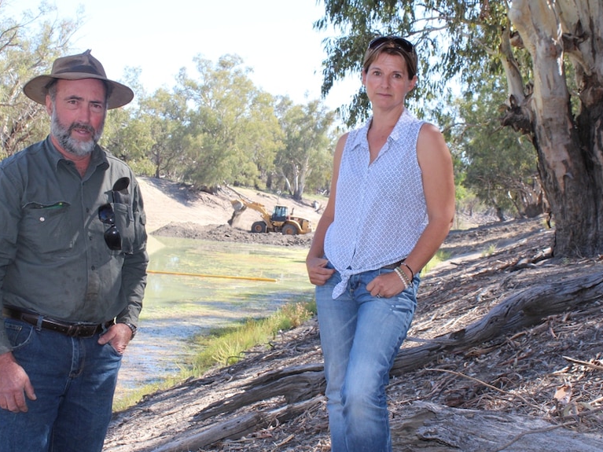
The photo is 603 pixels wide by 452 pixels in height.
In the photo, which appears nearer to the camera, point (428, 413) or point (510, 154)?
point (428, 413)

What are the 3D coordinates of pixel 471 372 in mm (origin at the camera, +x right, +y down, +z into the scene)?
(990, 853, 4244)

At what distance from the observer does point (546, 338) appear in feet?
14.9

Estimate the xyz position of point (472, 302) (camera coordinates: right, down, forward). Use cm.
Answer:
(163, 73, 696)

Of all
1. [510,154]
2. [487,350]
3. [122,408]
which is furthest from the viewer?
[510,154]

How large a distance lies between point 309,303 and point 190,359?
3.26m

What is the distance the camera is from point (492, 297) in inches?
271

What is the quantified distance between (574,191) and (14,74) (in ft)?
91.1

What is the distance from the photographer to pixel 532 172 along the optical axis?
34.8 m

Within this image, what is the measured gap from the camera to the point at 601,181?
8949 mm

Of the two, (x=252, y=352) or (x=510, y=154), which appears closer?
(x=252, y=352)

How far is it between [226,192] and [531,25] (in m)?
43.9

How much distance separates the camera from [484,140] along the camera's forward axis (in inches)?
1049

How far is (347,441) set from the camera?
8.28ft

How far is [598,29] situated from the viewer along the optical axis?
9098 millimetres

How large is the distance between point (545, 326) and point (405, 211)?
2.44m

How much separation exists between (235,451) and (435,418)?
1.27 meters

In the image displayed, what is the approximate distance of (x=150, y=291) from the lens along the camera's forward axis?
14.4m

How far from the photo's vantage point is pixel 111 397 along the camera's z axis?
9.80ft

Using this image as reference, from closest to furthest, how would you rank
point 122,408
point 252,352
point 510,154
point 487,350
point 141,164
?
point 487,350, point 122,408, point 252,352, point 510,154, point 141,164

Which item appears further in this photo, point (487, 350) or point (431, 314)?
point (431, 314)

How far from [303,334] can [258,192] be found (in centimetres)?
5337

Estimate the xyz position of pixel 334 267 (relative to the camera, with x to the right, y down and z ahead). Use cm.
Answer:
(13, 16, 279)
